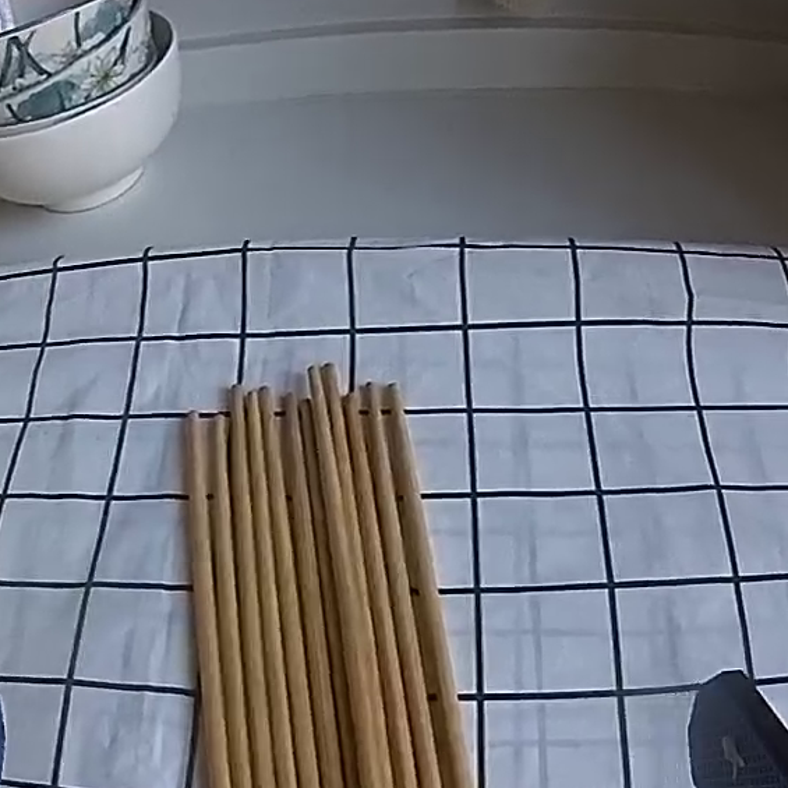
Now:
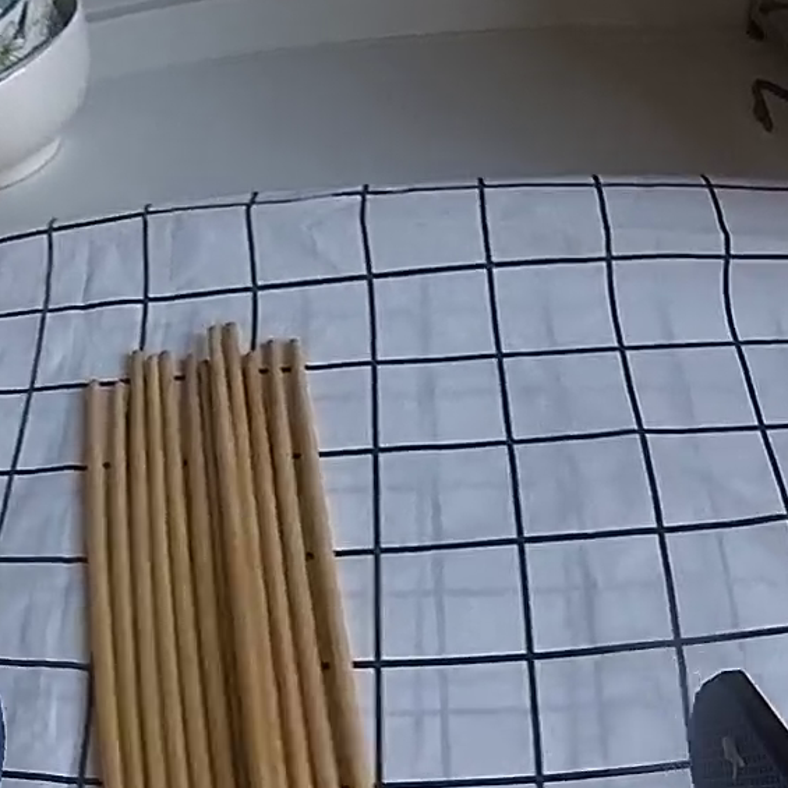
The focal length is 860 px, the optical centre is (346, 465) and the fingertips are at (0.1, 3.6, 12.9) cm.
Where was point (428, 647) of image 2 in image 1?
[526, 682]
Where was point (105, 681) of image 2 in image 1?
[212, 706]
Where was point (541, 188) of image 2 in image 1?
[628, 252]
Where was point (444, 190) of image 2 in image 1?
[537, 248]
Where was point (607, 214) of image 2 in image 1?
[689, 280]
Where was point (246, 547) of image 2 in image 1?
[353, 581]
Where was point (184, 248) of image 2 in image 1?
[283, 287]
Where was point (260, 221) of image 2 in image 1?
[360, 266]
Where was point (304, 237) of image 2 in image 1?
[404, 285]
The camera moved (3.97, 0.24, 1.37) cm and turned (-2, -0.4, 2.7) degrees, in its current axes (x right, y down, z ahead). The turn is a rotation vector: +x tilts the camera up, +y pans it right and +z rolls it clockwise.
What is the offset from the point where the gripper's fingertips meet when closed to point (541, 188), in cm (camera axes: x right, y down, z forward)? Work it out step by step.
Match in image 1: (628, 252)
Lens distortion: too large to triangulate
Estimated depth ~ 32.4 cm
Right of the camera ~ 7.8 cm
Down from the camera ~ -11.0 cm
From the fingertips = (right, down, depth) - fingertips = (7.8, -11.0, 32.4) - (0.1, 3.6, 12.9) = (7.7, -14.6, 19.5) cm
Between the fingers? no
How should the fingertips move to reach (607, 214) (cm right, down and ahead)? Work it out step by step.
Match in image 1: (689, 280)
Lens distortion: too large to triangulate
Estimated depth ~ 31.4 cm
Right of the camera ~ 10.2 cm
Down from the camera ~ -9.8 cm
From the fingertips = (right, down, depth) - fingertips = (10.2, -9.8, 31.4) - (0.1, 3.6, 12.9) = (10.1, -13.4, 18.5) cm
Between the fingers? no
